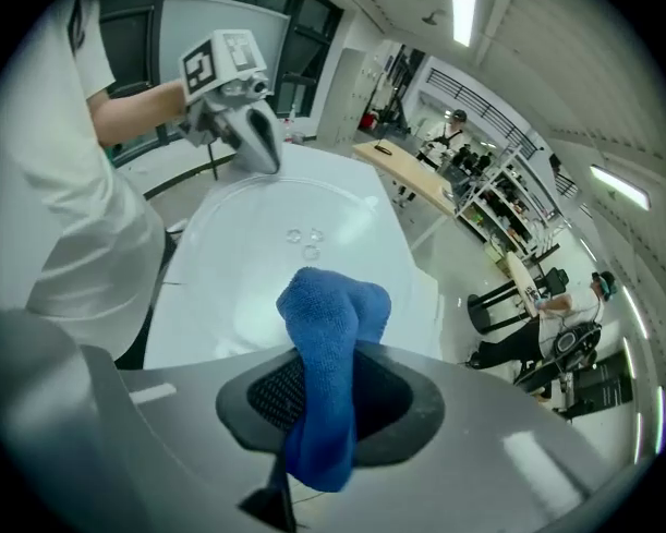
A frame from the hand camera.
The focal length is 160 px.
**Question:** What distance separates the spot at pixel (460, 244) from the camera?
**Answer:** The depth is 245.4 cm.

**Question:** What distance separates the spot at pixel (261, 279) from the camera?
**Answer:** The depth is 15.4 cm.

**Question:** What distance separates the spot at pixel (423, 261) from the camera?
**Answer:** The depth is 192.9 cm.

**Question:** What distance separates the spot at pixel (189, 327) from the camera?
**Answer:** The depth is 11.2 cm.

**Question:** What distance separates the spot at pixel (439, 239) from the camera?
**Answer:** The depth is 229.8 cm.

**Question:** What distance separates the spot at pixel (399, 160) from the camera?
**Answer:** The depth is 132.5 cm.

